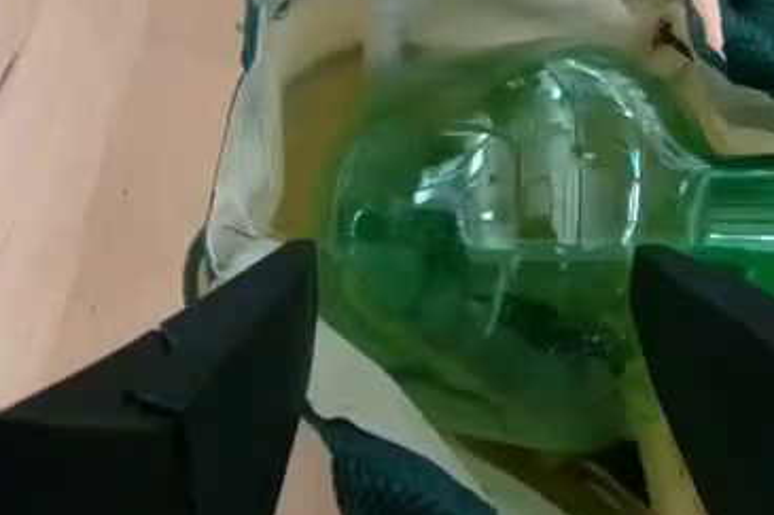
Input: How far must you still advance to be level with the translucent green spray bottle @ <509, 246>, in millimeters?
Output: I'd say 15 millimeters.
